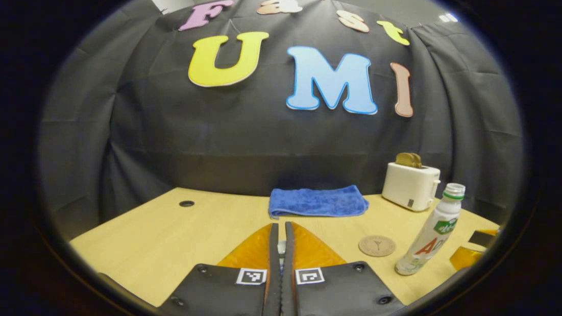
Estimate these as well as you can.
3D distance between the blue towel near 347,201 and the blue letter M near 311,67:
24.2 inches
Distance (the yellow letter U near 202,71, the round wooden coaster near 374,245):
34.9 inches
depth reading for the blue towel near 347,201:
20.1 inches
